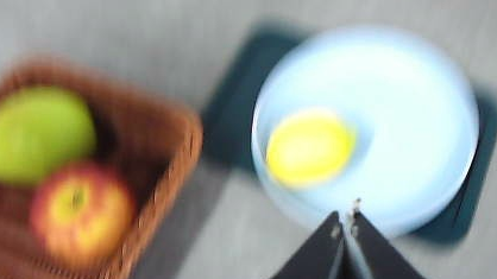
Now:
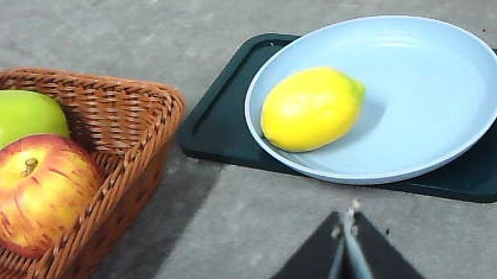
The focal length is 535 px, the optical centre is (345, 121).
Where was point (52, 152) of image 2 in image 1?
[94, 190]
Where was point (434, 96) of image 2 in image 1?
[416, 134]
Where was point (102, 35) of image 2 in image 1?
out of view
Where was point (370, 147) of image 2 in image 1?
[356, 180]
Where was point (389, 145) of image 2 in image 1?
[372, 180]
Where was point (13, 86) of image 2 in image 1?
[41, 86]
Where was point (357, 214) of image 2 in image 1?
on the gripper
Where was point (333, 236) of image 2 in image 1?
on the gripper
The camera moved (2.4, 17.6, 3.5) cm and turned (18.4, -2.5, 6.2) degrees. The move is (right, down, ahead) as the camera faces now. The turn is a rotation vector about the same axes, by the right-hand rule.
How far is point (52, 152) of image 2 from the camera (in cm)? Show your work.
Same point in image 1: (94, 190)
Lens distortion: small
Without the rotation = (94, 190) rotated by (-18.4, 2.5, -6.2) degrees = (116, 405)
Parallax in y = 405 − 152 = 253 px
Pixels from centre = 405 − 121 = 284 px
Depth = (focal length × move down − pixels from centre × move ahead) / parallax = (535 × 17.6 − 284 × 3.5) / 253 = (9416 − 994) / 253 = 8422 / 253 = 33.3 cm
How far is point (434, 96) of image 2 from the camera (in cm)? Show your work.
Same point in image 1: (416, 134)
Lens distortion: small
Without the rotation = (416, 134) rotated by (-18.4, 2.5, -6.2) degrees = (456, 304)
Parallax in y = 304 − 96 = 208 px
Pixels from centre = 304 − 121 = 183 px
Depth = (focal length × move down − pixels from centre × move ahead) / parallax = (535 × 17.6 − 183 × 3.5) / 208 = (9416 − 640.5) / 208 = 8775.5 / 208 = 42.2 cm
